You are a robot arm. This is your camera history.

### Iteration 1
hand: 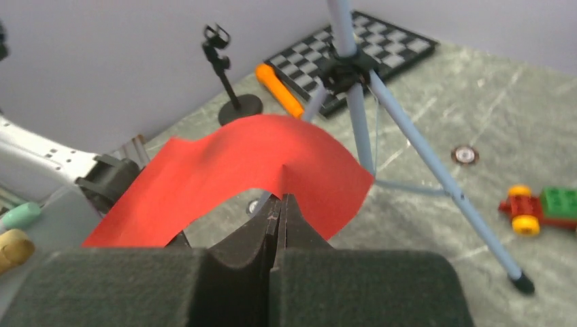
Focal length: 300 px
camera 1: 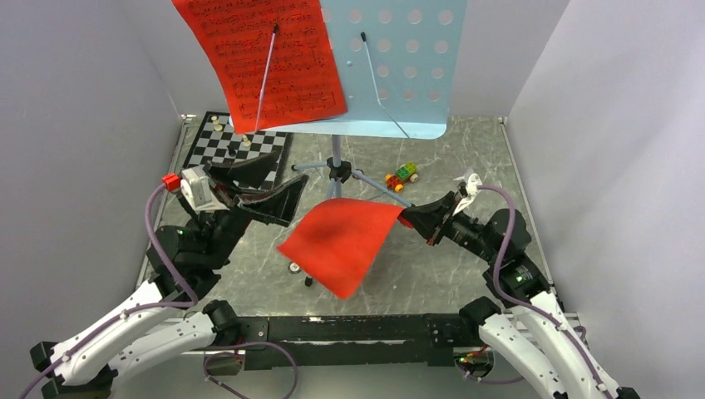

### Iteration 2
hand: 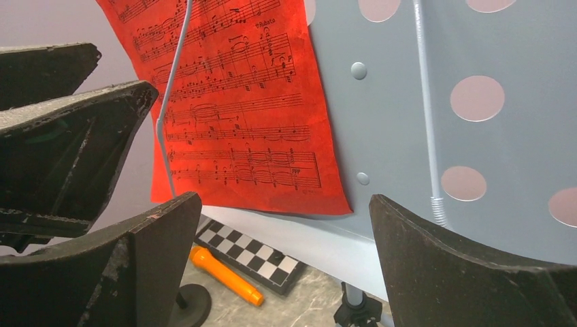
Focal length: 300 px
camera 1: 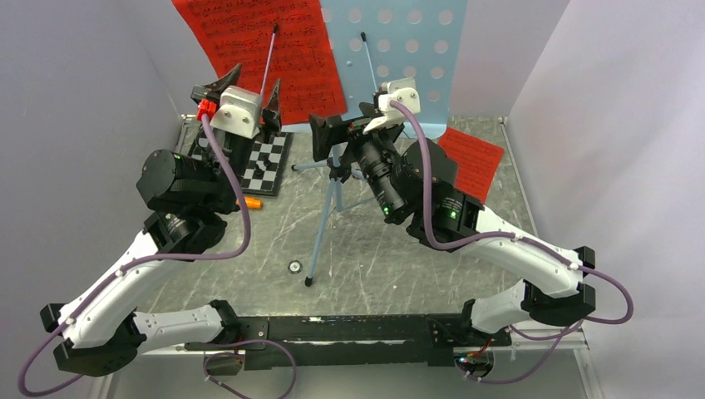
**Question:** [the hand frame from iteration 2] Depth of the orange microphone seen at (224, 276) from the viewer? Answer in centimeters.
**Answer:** Approximately 69.1 centimetres.

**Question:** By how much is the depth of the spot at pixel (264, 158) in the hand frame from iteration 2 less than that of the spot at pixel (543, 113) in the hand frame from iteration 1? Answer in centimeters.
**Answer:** 26.6 centimetres.

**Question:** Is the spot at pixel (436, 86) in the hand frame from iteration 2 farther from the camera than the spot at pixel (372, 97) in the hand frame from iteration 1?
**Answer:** No.

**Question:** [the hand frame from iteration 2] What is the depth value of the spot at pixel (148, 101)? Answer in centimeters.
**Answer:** Approximately 16.8 centimetres.

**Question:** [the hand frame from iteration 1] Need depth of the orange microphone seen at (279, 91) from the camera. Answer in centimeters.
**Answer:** Approximately 69.1 centimetres.

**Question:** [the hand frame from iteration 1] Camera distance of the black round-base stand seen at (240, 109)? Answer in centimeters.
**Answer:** Approximately 71.4 centimetres.

